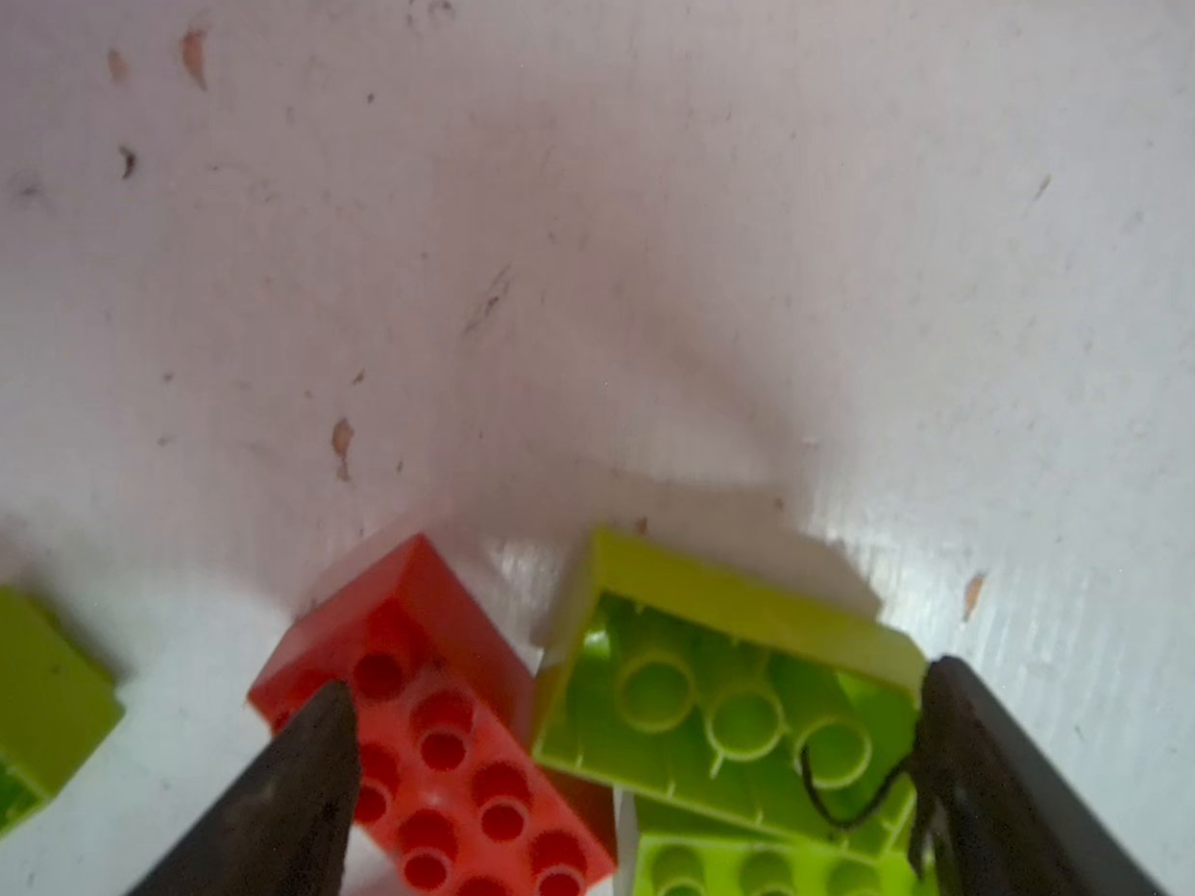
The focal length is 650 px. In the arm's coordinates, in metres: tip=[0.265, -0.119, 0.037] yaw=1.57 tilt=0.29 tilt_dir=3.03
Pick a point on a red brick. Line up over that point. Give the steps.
Red brick: pixel (452, 740)
Going straight down, the gripper lands at: (575, 671)
Offset right in the picture ≈ -0.021 m
Offset up in the picture ≈ -0.012 m
Picture right, in the arm's axes = (cos(yaw), sin(yaw)) = (cos(1.57), sin(1.57)) = (0.001, 1.000)
Picture up, in the arm's axes = (-sin(yaw), cos(yaw)) = (-1.000, 0.001)
Move = offset right × picture right + offset up × picture up = -0.021 × (0.001, 1.000) + (-0.012) × (-1.000, 0.001) = (0.012, -0.021) m
New position = tip + move = (0.265, -0.119) + (0.012, -0.021) = (0.277, -0.140) m
Distance to move = √(0.012² + (-0.021)²) = 0.024 m
Lined up to begin with (within 0.02 m)? 0.024 ≥ 0.02, so no
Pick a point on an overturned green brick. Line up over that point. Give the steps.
Overturned green brick: pixel (732, 690)
Going straight down, the gripper lands at: (575, 671)
Offset right in the picture ≈ 0.025 m
Offset up in the picture ≈ -0.002 m
Picture right, in the arm's axes = (cos(yaw), sin(yaw)) = (cos(1.57), sin(1.57)) = (0.001, 1.000)
Picture up, in the arm's axes = (-sin(yaw), cos(yaw)) = (-1.000, 0.001)
Move = offset right × picture right + offset up × picture up = 0.025 × (0.001, 1.000) + (-0.002) × (-1.000, 0.001) = (0.002, 0.025) m
New position = tip + move = (0.265, -0.119) + (0.002, 0.025) = (0.267, -0.094) m
Distance to move = √(0.002² + 0.025²) = 0.025 m
Lined up to begin with (within 0.02 m)? 0.025 ≥ 0.02, so no
